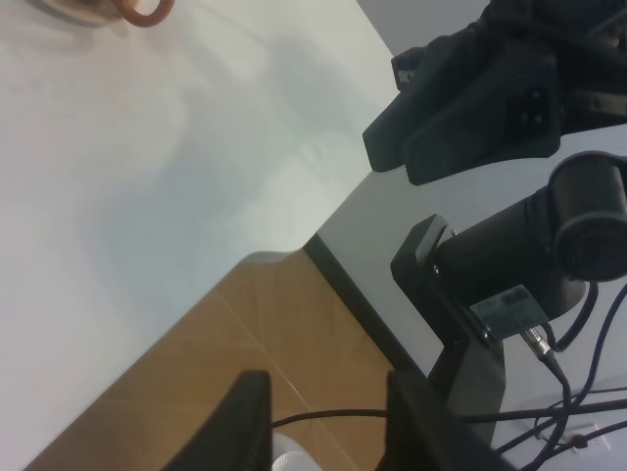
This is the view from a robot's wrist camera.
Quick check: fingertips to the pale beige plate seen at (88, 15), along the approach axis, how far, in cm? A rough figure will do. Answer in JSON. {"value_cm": 27}
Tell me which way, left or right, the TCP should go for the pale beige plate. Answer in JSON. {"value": "left"}
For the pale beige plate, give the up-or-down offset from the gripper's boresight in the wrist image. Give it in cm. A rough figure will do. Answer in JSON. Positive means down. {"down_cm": -6}
